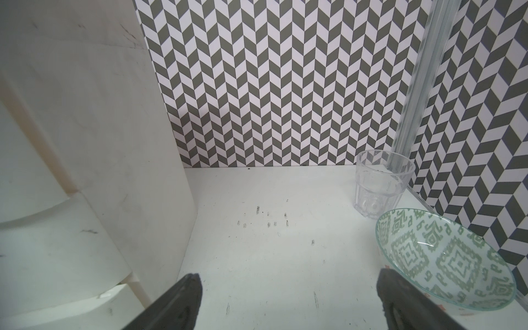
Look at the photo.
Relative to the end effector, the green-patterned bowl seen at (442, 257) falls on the right.
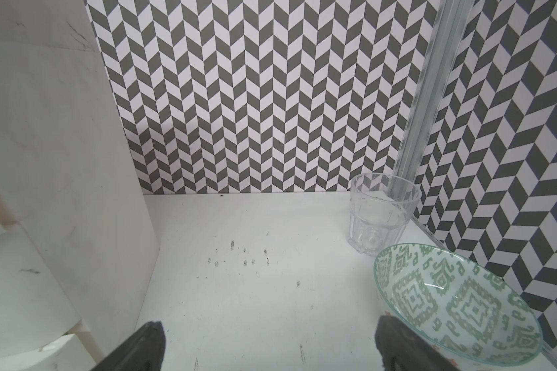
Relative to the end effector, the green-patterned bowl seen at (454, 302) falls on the right.
